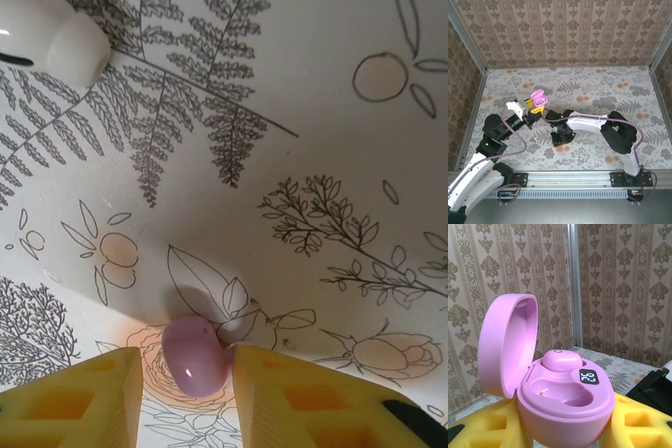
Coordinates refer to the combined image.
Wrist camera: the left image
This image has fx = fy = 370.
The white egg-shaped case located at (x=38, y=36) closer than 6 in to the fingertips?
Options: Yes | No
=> Yes
